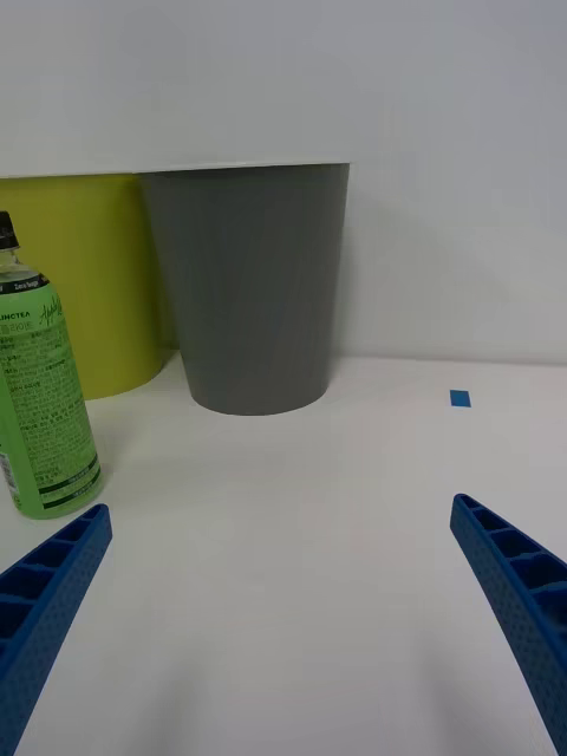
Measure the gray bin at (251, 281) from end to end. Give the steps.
Real size: about 22.5 cm
Opposite edges: (244, 167), (254, 414)
Size in pixels = sqrt((254 - 244)^2 + (414 - 167)^2) = 247 px
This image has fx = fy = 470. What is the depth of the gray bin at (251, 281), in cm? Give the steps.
Depth = focal length * real size / size in pixels = 470 * 22.5 / 247 = 42.8 cm
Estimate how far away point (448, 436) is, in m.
0.419
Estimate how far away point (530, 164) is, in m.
0.471
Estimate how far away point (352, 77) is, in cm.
46.7
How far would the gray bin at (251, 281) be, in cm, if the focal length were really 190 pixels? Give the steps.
Depth = focal length * real size / size in pixels = 190 * 22.5 / 247 = 17.3 cm
